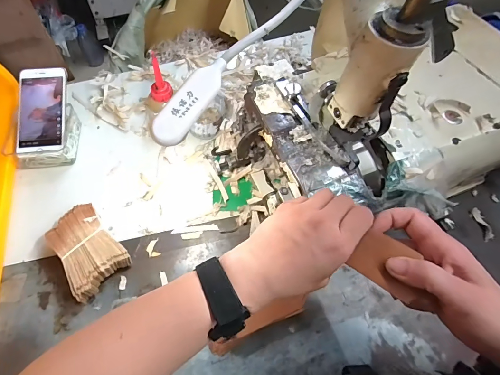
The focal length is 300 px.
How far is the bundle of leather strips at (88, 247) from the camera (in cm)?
41.7
